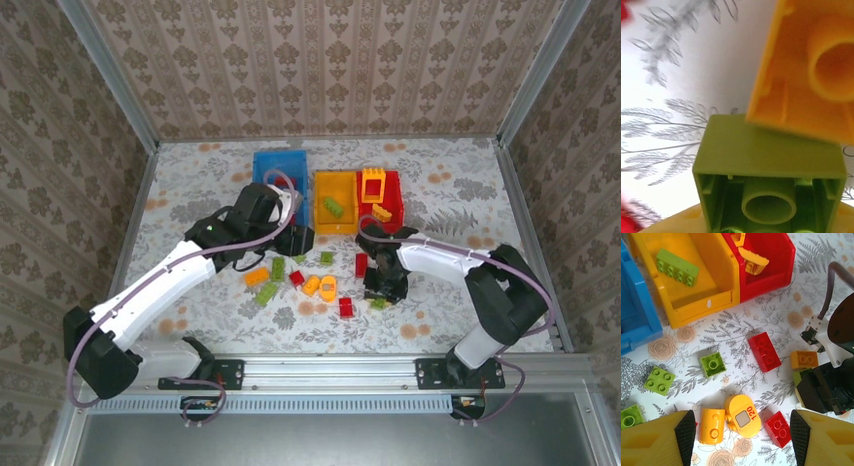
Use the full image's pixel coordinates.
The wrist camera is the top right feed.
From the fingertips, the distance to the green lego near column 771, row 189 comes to 0.035 meters.
